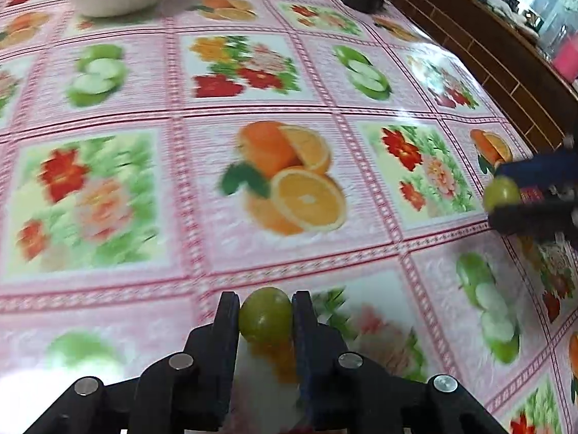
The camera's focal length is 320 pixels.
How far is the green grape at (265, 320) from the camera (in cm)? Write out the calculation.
Real span ~ 2.2 cm
Opposite edges: (265, 287), (265, 344)
Apparent span = 344 - 287 = 57 px
Distance = focal length * real span / apparent span = 320 * 2.2 / 57 = 12.4 cm
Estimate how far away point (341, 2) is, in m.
0.40
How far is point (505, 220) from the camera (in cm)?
11.5
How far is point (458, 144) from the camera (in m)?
0.26
